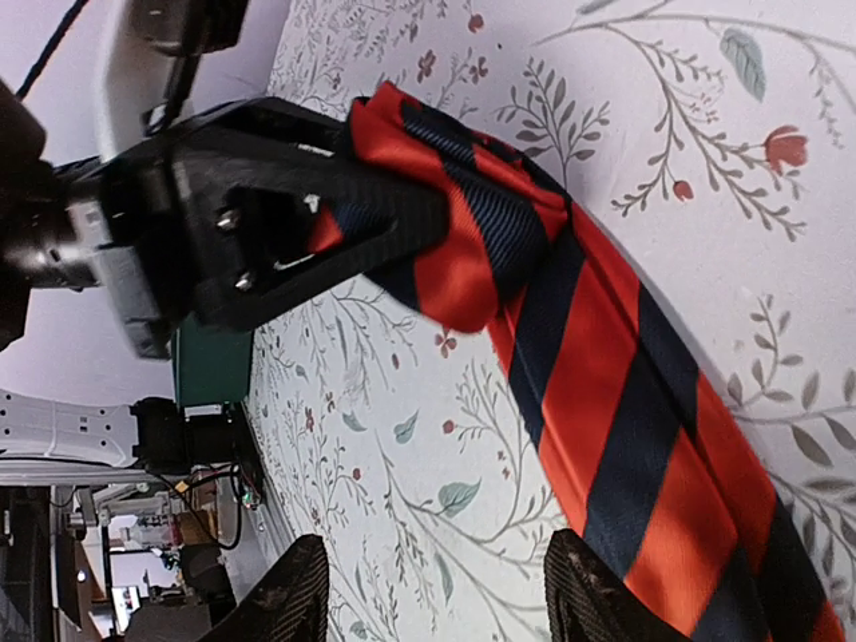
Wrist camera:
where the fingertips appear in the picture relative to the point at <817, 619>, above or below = above
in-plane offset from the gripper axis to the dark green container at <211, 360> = left 235 mm, then down 147 mm
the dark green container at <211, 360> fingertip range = 430 mm
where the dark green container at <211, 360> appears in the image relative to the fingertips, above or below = above
